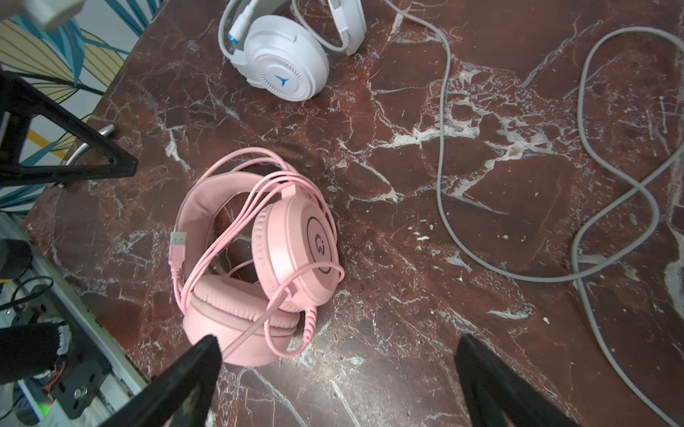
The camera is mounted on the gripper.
Question: Which of the pink headphones near (226, 306) or the white headphones near (281, 59) survives longer if the picture is cropped downward from its top?
Answer: the pink headphones

Question: Seen from the wrist camera, if the gripper carried a box over to the white headphones near (281, 59), which way would the gripper move, right or left?
Answer: left

